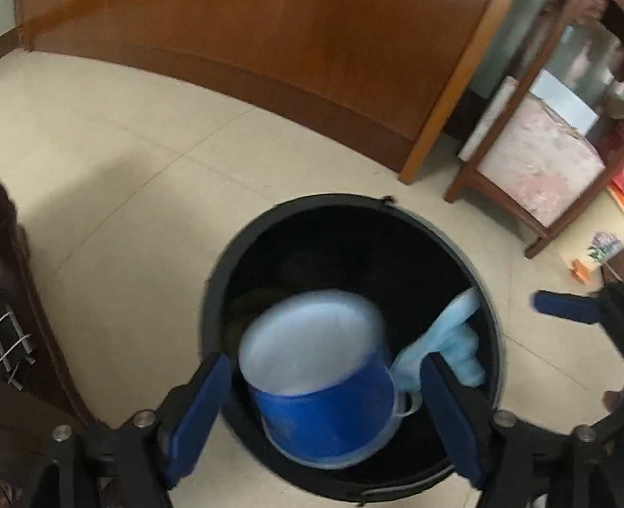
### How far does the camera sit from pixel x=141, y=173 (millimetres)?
562 millimeters

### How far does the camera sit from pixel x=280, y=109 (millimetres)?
743 millimeters

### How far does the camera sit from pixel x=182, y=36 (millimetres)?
670 millimeters

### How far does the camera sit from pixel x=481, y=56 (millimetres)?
423 millimeters

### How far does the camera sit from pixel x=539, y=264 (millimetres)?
685 millimeters

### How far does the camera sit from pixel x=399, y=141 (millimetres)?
653 millimeters

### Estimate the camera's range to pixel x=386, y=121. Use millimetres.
634 millimeters

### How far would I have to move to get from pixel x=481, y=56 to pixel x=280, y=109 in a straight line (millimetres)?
502 millimeters

